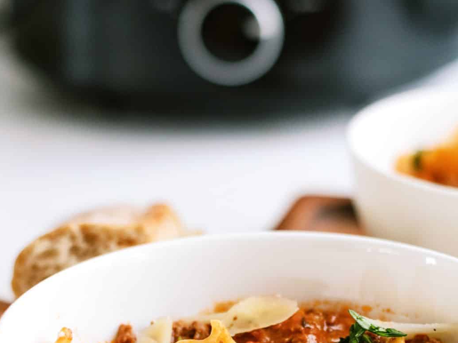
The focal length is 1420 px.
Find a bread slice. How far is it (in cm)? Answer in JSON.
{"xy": [91, 240], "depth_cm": 56.7}
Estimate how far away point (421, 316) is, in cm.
48.9
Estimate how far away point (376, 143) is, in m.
0.68
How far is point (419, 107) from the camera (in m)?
0.71
